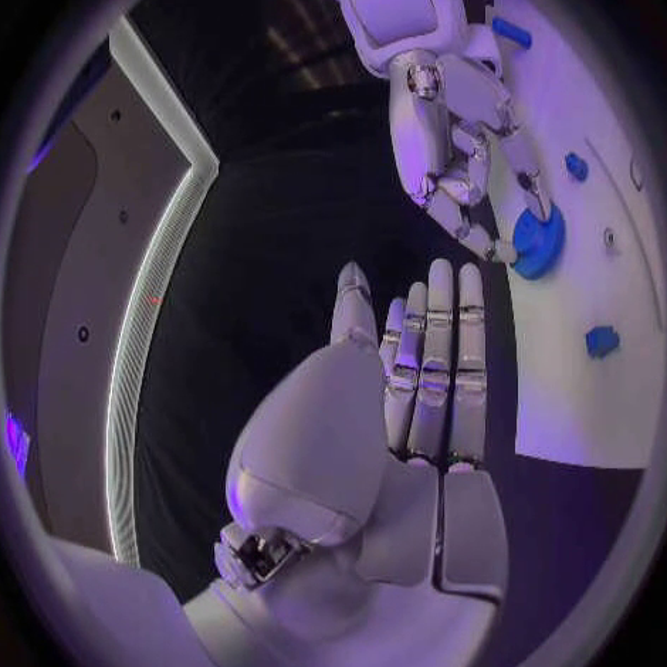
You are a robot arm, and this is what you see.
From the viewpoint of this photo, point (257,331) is 73.8 centimetres away.
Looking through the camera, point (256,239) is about 87.1 centimetres away.
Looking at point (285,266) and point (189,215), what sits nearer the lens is point (285,266).
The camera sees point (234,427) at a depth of 65.9 centimetres.
